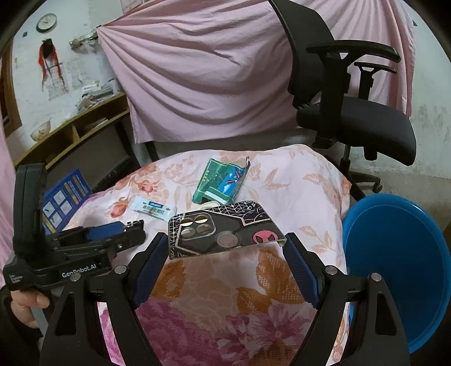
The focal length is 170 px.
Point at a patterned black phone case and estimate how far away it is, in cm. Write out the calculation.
Pixel: (225, 228)
Endpoints: (168, 234), (274, 222)
Apparent size = sqrt((274 - 168)^2 + (234 - 222)^2) = 107 px
True size ≈ 7.2 cm
Depth = focal length * true size / apparent size = 170 * 7.2 / 107 = 11.4 cm
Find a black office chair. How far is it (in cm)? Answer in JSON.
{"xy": [358, 124], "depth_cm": 31.5}
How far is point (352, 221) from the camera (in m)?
0.190
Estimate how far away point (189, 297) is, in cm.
11.8
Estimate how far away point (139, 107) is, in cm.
95.7
